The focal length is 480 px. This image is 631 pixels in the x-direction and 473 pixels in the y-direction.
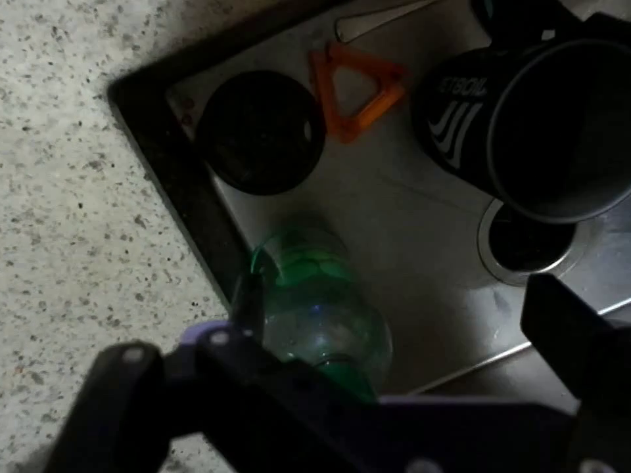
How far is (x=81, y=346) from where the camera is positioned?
0.30 metres

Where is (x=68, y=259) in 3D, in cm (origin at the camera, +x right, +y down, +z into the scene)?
(-14.7, 1.4, 28.3)

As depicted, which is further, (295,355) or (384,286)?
(384,286)

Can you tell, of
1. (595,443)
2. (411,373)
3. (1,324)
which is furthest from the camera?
(411,373)

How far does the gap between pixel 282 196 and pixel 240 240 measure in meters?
0.06

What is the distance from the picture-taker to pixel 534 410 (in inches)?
3.75

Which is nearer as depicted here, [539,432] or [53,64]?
[539,432]

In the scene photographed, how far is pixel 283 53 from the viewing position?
40.9 centimetres

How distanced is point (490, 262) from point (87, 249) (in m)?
0.38

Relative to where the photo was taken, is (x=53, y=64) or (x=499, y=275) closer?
(x=53, y=64)

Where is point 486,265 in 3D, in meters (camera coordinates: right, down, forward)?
(0.175, 0.029, 0.499)

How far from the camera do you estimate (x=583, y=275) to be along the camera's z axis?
512 millimetres

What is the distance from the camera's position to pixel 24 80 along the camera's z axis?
0.25 m

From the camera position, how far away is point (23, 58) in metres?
0.25

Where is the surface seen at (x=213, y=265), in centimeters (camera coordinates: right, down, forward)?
(-7.1, 2.0, 33.3)

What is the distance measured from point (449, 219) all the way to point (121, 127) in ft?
1.06

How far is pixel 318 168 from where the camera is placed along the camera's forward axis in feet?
1.46

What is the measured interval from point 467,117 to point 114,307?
0.809 feet

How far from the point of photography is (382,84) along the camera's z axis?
0.42 metres

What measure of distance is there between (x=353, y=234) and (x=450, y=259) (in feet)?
0.34

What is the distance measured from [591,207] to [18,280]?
347mm

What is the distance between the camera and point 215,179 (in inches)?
16.93

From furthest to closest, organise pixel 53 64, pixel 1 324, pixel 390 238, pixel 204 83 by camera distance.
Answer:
pixel 390 238
pixel 204 83
pixel 1 324
pixel 53 64
